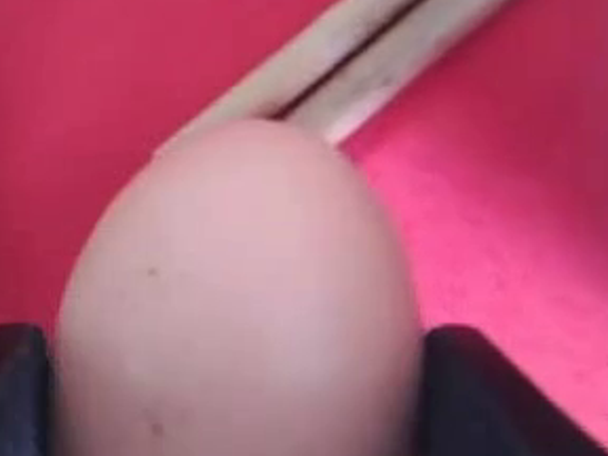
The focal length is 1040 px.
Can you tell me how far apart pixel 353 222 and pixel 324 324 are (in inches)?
0.47

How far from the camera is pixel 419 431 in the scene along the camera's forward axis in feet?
0.31

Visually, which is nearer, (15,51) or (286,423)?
(286,423)

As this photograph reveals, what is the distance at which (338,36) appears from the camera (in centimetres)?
13.2

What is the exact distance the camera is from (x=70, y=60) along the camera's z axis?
134mm

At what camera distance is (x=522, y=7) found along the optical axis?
0.13 m

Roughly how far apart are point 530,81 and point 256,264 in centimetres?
5.3

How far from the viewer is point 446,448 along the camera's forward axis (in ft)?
0.30

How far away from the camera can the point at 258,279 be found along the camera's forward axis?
0.10 meters

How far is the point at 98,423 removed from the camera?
0.10 meters

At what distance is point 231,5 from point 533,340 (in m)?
0.06

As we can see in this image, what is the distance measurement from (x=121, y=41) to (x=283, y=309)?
0.168 ft

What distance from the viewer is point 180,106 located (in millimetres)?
135

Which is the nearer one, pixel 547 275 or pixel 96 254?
pixel 96 254

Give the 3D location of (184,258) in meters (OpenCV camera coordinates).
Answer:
(-0.012, 0.003, 0.102)

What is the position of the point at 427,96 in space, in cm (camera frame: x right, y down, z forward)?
(1.6, -1.7, 13.6)

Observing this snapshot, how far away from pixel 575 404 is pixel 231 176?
6.1 cm

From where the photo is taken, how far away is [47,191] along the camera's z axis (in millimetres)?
137

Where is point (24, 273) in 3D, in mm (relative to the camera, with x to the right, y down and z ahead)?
(-37, 6, 139)

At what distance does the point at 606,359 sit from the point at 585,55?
39 mm
